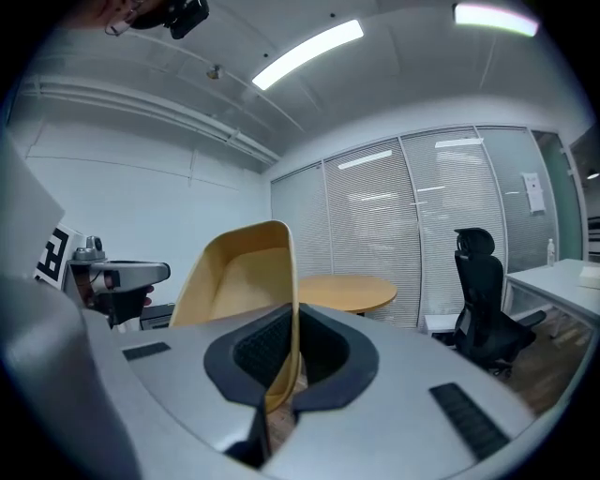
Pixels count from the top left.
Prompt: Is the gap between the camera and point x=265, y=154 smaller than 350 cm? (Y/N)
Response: Y

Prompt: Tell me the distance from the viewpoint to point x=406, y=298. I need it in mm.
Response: 1334

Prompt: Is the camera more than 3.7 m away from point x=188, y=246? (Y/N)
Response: N

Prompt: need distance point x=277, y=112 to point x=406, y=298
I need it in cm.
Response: 351.9

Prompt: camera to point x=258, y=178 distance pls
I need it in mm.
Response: 2652

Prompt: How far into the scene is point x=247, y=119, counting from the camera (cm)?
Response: 213.1

